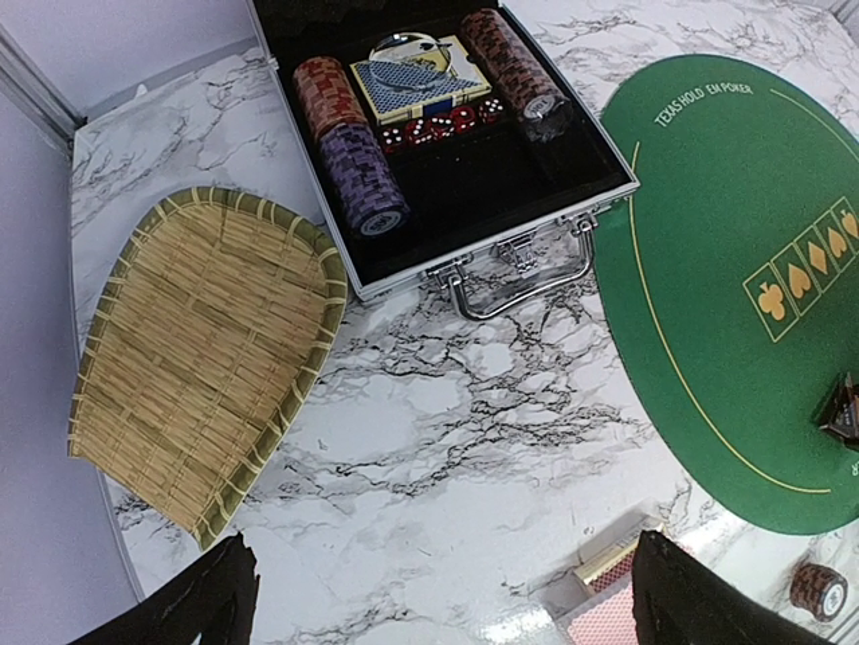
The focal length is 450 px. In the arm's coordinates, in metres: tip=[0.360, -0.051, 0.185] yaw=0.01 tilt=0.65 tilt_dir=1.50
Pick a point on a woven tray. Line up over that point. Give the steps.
Woven tray: pixel (216, 323)
Spot straight below the gripper: (426, 483)
Gap right in the image ≈ -0.139 m
Gap up in the image ≈ 0.100 m
Image right, in the arm's axes = (cos(yaw), sin(yaw)) = (cos(0.01), sin(0.01)) = (1.000, 0.010)
Image up, in the arm's axes = (-sin(yaw), cos(yaw)) = (-0.010, 1.000)
Move = gap right × image right + gap up × image up = -0.139 × (1.000, 0.010) + 0.100 × (-0.010, 1.000) = (-0.140, 0.099) m
Target = tip + move = (0.360, -0.051) + (-0.140, 0.099) = (0.220, 0.048) m
Length of the move = √((-0.140)² + 0.099²) = 0.171 m
Lined up already (within 0.02 m)? 0.171 ≥ 0.02, so no
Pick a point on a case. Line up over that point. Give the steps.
Case: pixel (487, 191)
Spot straight below the gripper: (426, 483)
Gap right in the image ≈ 0.044 m
Gap up in the image ≈ 0.191 m
Image right, in the arm's axes = (cos(yaw), sin(yaw)) = (cos(0.01), sin(0.01)) = (1.000, 0.010)
Image up, in the arm's axes = (-sin(yaw), cos(yaw)) = (-0.010, 1.000)
Move = gap right × image right + gap up × image up = 0.044 × (1.000, 0.010) + 0.191 × (-0.010, 1.000) = (0.042, 0.191) m
Target = tip + move = (0.360, -0.051) + (0.042, 0.191) = (0.402, 0.140) m
Length of the move = √(0.042² + 0.191²) = 0.196 m
Lined up already (within 0.02 m)? 0.196 ≥ 0.02, so no
